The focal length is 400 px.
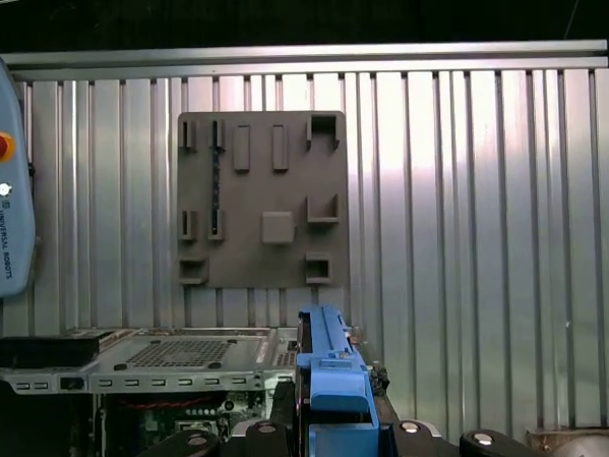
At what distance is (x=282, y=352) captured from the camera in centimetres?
39.0

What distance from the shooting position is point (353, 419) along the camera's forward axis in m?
0.13

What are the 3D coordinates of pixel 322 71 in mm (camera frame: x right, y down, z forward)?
(23, -197, 508)

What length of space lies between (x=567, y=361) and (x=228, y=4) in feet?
4.39

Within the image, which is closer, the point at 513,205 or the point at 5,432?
the point at 5,432

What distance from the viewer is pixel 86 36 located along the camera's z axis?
130.2cm

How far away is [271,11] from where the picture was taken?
130.8cm

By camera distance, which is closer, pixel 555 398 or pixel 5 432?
pixel 5 432

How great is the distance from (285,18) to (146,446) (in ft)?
4.14

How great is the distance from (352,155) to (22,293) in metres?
0.45

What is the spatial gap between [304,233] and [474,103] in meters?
0.27

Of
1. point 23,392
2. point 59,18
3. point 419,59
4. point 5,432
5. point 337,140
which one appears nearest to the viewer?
point 23,392

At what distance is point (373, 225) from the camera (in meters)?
0.50

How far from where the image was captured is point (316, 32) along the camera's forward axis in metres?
1.30

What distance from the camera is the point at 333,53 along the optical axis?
507 mm

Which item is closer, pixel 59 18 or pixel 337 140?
pixel 337 140

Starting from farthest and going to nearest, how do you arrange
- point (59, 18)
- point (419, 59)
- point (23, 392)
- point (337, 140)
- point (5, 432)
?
1. point (59, 18)
2. point (419, 59)
3. point (337, 140)
4. point (5, 432)
5. point (23, 392)

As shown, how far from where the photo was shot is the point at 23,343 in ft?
1.18

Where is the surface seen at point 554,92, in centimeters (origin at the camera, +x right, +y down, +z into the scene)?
(31.7, -17.3, 50.8)

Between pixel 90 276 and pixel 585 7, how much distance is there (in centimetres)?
166.0

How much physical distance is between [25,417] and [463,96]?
603 millimetres

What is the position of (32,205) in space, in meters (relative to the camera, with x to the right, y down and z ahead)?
(-0.320, -0.028, 0.468)

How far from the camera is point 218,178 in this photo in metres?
0.49
